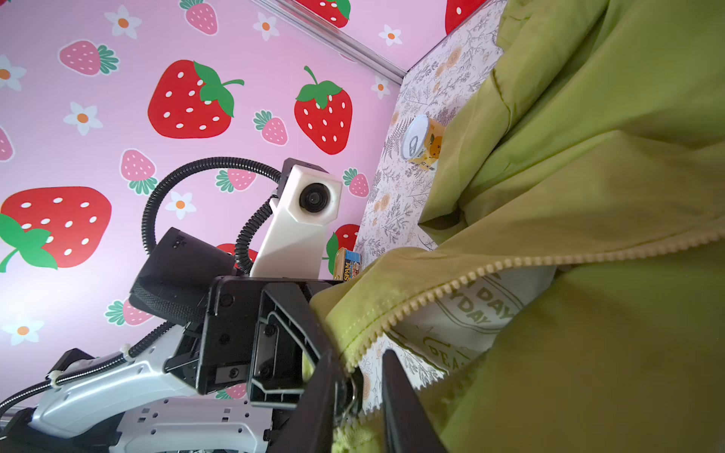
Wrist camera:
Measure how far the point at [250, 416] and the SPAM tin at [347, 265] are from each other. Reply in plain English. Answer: A straight line from the point at [250, 416] to the SPAM tin at [347, 265] would be 31.7 centimeters long.
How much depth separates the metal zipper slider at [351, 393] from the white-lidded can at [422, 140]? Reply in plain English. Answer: Depth-wise, the white-lidded can at [422, 140] exceeds the metal zipper slider at [351, 393] by 29.3 centimeters.
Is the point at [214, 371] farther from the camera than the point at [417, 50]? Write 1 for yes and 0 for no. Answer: 0
